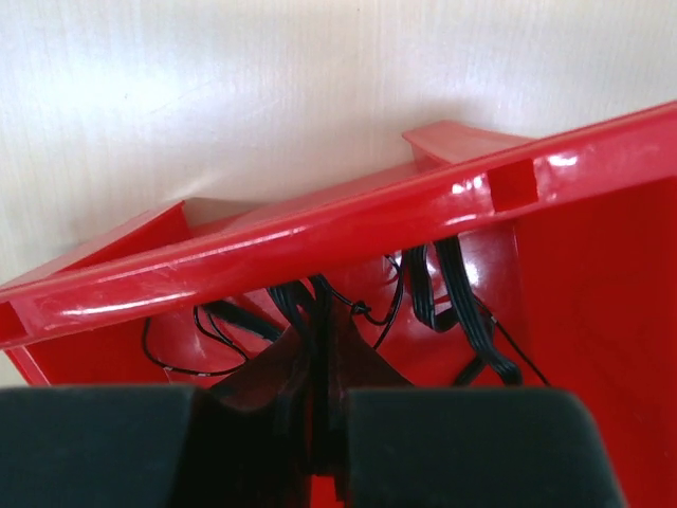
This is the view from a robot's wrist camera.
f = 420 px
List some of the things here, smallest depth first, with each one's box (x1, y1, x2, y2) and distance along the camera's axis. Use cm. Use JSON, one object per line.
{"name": "black cable", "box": [435, 237, 523, 385], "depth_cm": 10.8}
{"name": "red plastic bin", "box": [0, 102, 677, 506], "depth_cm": 12.1}
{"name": "black cable", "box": [402, 246, 458, 332], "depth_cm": 13.1}
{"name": "black cable", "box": [202, 300, 283, 342], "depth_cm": 15.2}
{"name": "black cable", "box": [327, 255, 404, 349], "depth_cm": 15.6}

